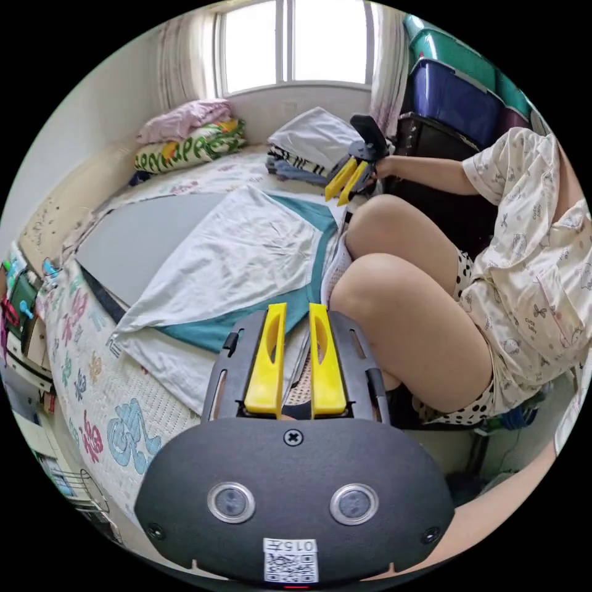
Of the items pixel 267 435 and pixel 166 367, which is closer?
pixel 267 435

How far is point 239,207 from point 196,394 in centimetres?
63.1

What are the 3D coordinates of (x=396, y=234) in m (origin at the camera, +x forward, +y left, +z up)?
(0.343, -0.227, 0.155)

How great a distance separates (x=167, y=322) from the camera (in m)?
0.35

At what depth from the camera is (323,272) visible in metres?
0.41

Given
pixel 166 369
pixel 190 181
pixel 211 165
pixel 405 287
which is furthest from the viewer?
pixel 211 165

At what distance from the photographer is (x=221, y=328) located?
13.51 inches

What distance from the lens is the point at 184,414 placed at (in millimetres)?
265

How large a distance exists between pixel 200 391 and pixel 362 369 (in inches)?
13.13

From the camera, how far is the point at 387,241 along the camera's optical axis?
1.167 feet

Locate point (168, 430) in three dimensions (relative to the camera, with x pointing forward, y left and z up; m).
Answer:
(0.239, 0.269, -0.269)

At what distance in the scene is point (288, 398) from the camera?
27.9 cm

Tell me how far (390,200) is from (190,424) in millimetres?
662

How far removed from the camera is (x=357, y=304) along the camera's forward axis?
269mm

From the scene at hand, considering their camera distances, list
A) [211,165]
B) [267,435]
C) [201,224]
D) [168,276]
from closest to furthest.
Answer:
1. [267,435]
2. [168,276]
3. [201,224]
4. [211,165]

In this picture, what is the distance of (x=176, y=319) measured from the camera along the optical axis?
13.96 inches

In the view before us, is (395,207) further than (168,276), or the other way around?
(168,276)

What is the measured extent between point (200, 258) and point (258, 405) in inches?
19.83

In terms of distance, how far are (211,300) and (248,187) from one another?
1.913ft

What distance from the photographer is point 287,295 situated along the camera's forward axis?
387 mm

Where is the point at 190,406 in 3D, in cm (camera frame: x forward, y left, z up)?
(27.0, 21.4, -20.7)

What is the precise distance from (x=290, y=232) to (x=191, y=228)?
37.4cm

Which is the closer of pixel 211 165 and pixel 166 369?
pixel 166 369
